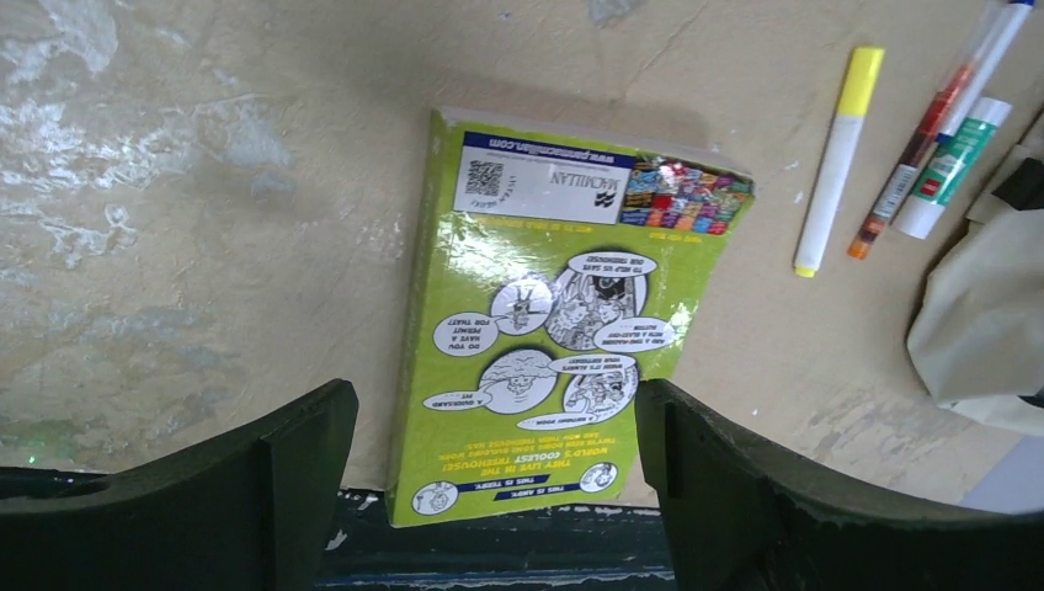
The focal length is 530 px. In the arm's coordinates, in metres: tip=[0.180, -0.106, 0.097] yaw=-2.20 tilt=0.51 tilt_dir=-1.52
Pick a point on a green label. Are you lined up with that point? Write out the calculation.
Green label: pixel (958, 154)
Where the gripper would land: (439, 286)
Error right in the image ~ 0.301 m
Error up in the image ~ 0.023 m
Image right, in the arm's axes = (cos(yaw), sin(yaw)) = (cos(-2.20), sin(-2.20)) = (-0.589, -0.808)
Image up, in the arm's axes = (-sin(yaw), cos(yaw)) = (0.808, -0.589)
Move = error right * image right + error up * image up = 0.301 * (-0.589, -0.808) + 0.023 * (0.808, -0.589) = (-0.159, -0.257) m
Target = tip + move = (0.180, -0.106) + (-0.159, -0.257) = (0.021, -0.363) m
Distance to move = sqrt((-0.159)**2 + (-0.257)**2) = 0.302 m
Lined up (within 0.02 m)? 0.302 >= 0.02, so no
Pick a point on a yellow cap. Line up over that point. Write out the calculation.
Yellow cap: pixel (868, 56)
Where the gripper would land: (439, 286)
Error right in the image ~ 0.213 m
Error up in the image ~ 0.075 m
Image right, in the arm's axes = (cos(yaw), sin(yaw)) = (cos(-2.20), sin(-2.20)) = (-0.589, -0.808)
Image up, in the arm's axes = (-sin(yaw), cos(yaw)) = (0.808, -0.589)
Move = error right * image right + error up * image up = 0.213 * (-0.589, -0.808) + 0.075 * (0.808, -0.589) = (-0.065, -0.216) m
Target = tip + move = (0.180, -0.106) + (-0.065, -0.216) = (0.115, -0.322) m
Distance to move = sqrt((-0.065)**2 + (-0.216)**2) = 0.226 m
Lined up to begin with (within 0.02 m)? 0.226 >= 0.02, so no
